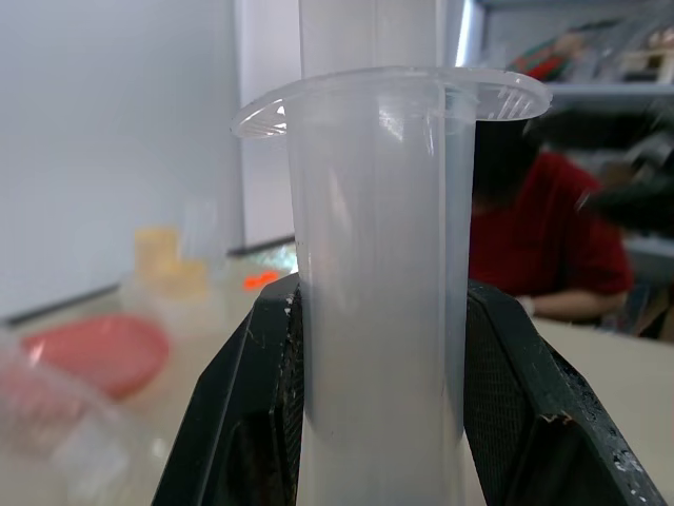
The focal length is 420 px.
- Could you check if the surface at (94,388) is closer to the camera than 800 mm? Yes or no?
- yes
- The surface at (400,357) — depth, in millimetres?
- 78 mm
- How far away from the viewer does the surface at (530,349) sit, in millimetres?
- 65 mm
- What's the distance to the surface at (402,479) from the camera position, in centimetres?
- 8.2 cm
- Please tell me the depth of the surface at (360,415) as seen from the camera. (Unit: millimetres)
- 82 mm
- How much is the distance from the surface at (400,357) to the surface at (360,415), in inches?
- 0.6 in
